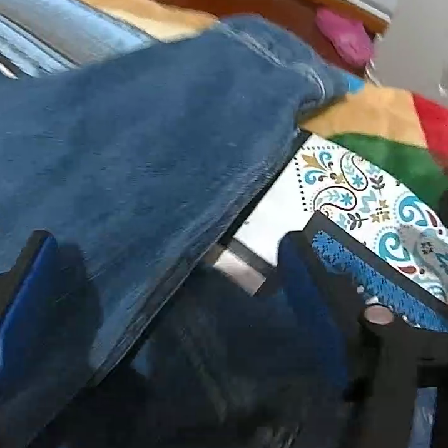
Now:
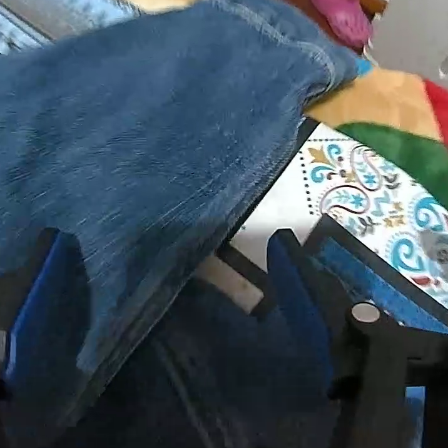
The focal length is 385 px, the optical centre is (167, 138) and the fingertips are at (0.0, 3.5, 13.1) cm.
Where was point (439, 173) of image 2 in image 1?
[423, 175]
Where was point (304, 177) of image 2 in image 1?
[298, 179]
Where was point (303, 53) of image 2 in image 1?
[298, 73]
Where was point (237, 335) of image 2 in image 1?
[244, 313]
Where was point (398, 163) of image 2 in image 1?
[384, 167]
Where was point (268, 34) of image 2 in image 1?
[266, 58]
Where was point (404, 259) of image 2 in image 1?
[390, 250]
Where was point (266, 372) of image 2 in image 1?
[268, 343]
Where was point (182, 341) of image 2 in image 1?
[194, 316]
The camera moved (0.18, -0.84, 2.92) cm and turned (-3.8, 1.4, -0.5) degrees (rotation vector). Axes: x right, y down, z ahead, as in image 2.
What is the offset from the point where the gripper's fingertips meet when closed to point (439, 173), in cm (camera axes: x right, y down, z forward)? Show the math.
Match in image 1: (423, 175)
Lens distortion: too large to triangulate
Depth by eye ~ 16.7 cm
Right of the camera ~ 14.5 cm
Down from the camera ~ 1.8 cm
From the fingertips = (right, down, depth) - fingertips = (14.5, 1.8, 16.7) - (0.0, 3.5, 13.1) = (14.5, -1.7, 3.6) cm
Between the fingers? no
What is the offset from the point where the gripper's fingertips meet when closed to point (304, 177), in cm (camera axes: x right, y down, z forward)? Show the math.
Match in image 1: (298, 179)
Lens distortion: small
Without the rotation = (298, 179) rotated by (3.8, -1.4, 0.5) degrees = (287, 154)
Shift in y = 154 - 177 = -23 px
Pixels from centre = 154 - 138 = 16 px
Depth = (focal length * move down - pixels from centre * move ahead) / shift = (385 * (-0.84) - 16 * 2.92) / (-23) = (-323.4 - 46.72) / (-23) = -370.12 / (-23) = 16.1 cm
Right of the camera ~ 6.0 cm
Down from the camera ~ 1.7 cm
From the fingertips = (right, down, depth) - fingertips = (6.0, 1.7, 16.1) - (0.0, 3.5, 13.1) = (6.0, -1.8, 3.0) cm
Between the fingers? no
